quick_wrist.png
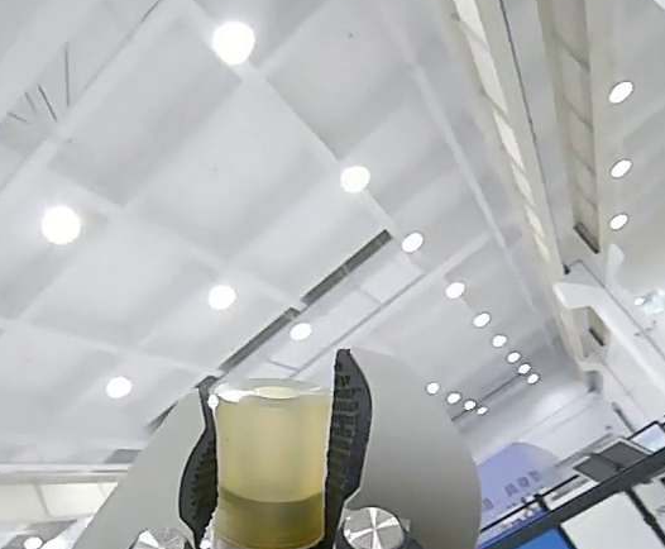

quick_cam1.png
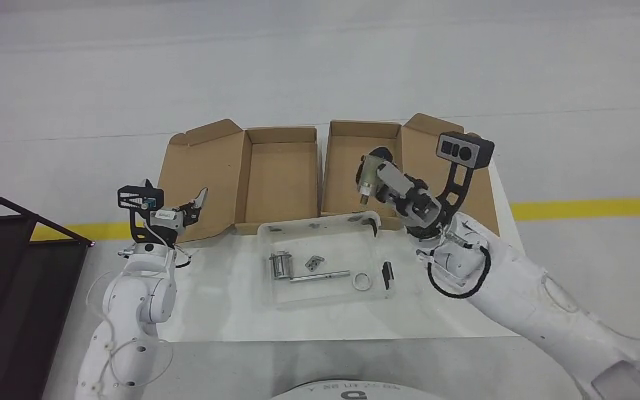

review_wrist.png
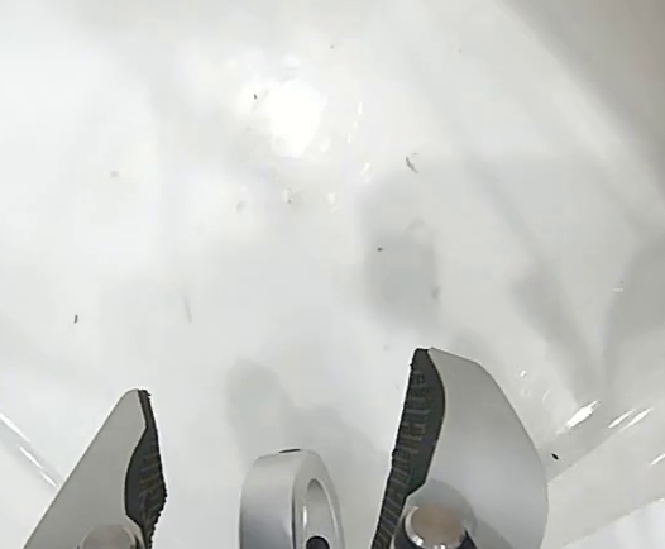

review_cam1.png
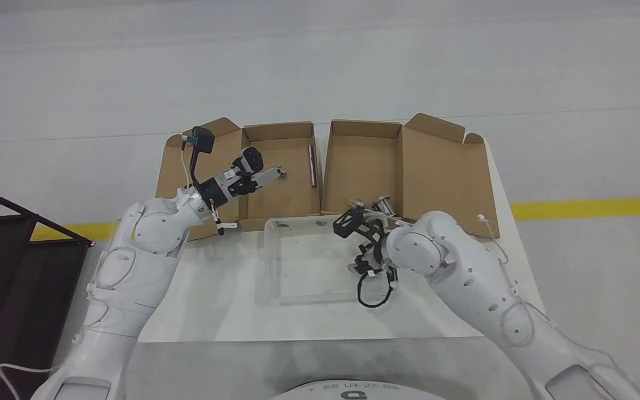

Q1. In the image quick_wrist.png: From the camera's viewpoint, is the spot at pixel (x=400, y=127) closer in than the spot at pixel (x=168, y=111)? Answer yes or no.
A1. No

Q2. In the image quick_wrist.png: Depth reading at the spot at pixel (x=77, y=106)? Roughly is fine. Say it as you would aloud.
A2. Three hundred forty-one centimetres

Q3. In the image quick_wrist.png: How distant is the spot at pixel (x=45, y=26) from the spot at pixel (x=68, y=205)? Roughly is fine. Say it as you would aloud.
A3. One hundred eleven centimetres

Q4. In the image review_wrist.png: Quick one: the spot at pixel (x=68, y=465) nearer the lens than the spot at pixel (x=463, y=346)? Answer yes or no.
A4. No

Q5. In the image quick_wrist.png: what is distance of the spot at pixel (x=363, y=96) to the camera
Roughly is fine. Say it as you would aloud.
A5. Four hundred fifty-three centimetres

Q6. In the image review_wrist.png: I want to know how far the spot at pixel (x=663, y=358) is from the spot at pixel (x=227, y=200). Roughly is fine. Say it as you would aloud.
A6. Eleven centimetres

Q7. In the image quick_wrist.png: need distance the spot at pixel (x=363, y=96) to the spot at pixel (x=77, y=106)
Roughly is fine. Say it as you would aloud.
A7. One hundred ninety-four centimetres

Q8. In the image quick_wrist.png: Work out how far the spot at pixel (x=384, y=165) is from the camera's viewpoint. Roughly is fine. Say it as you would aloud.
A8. Five hundred eight centimetres

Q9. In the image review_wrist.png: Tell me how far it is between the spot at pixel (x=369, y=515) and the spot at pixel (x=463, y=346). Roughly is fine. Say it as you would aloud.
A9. Six centimetres

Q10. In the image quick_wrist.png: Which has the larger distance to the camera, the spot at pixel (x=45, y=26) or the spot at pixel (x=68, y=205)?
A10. The spot at pixel (x=68, y=205)

